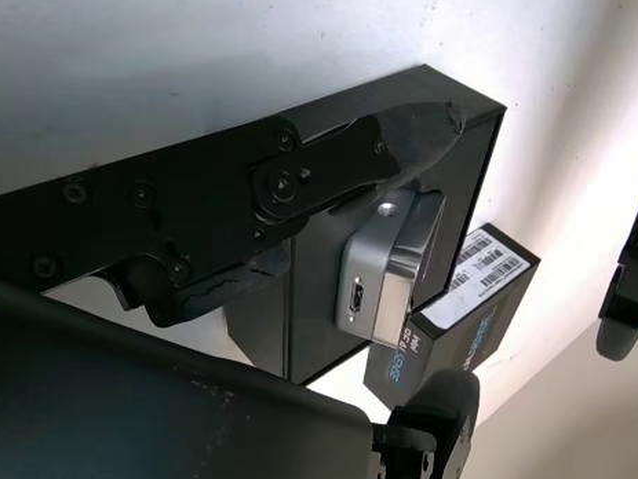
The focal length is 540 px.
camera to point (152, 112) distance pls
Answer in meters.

0.136 m or so.

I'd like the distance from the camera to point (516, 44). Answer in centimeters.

About 22.8 cm from the camera.

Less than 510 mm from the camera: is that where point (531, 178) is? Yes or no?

Yes

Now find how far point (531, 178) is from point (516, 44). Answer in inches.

About 4.6 in apart.

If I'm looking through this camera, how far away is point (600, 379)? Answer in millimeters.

Point (600, 379) sits about 864 mm away.

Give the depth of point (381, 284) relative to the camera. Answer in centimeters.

16.4 cm, roughly.

